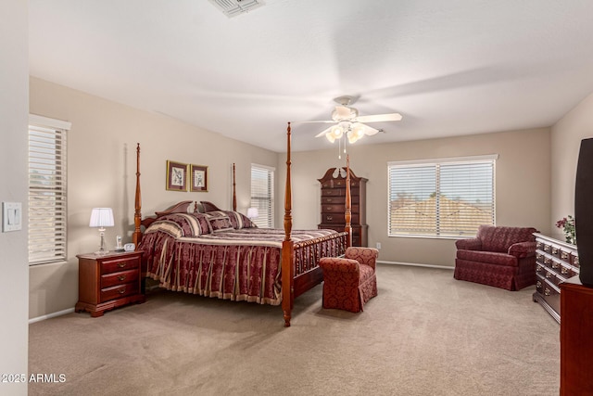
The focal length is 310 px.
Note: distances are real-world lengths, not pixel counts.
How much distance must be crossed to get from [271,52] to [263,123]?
241 cm

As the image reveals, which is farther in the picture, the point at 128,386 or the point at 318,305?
the point at 318,305

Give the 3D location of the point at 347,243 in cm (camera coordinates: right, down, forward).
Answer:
(84, 74, 512)

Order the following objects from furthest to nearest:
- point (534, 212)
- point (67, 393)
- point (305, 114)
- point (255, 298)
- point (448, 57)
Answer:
point (534, 212)
point (305, 114)
point (255, 298)
point (448, 57)
point (67, 393)

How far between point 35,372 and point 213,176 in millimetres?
3854

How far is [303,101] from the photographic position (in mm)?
3996

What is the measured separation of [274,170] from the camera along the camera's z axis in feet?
25.4

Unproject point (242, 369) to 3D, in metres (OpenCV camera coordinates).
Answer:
(-0.41, 1.29, 2.37)

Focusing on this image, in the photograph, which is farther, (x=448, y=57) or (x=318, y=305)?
(x=318, y=305)

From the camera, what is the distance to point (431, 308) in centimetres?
378

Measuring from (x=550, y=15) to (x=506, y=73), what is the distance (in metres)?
1.03

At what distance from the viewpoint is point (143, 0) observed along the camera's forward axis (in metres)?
2.07

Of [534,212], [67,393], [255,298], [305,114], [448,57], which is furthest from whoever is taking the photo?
[534,212]

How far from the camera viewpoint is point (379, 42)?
258 centimetres

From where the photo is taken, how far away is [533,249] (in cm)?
466

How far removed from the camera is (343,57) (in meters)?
2.85

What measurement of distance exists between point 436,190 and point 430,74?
363 cm

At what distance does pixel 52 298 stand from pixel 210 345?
208cm

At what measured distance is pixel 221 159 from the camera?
5.99 metres

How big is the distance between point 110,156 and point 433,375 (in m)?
4.27

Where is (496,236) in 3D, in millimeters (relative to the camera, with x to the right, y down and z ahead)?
(3366, 640, 5297)

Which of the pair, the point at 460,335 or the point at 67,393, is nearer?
the point at 67,393

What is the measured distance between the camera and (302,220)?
757cm
